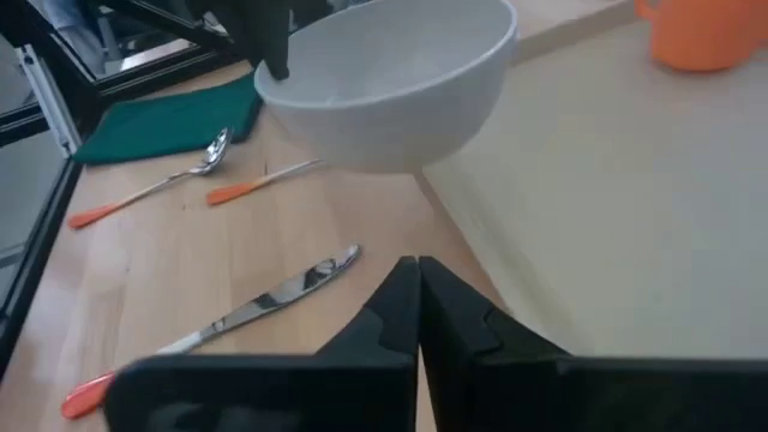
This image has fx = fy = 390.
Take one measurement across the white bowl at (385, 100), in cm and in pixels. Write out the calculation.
True span ~ 13.6 cm
Edges: (256, 86), (501, 86)
Span in the image = 501 - 256 = 245 px
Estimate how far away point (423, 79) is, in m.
0.268
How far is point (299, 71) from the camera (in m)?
0.253
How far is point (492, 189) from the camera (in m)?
0.316
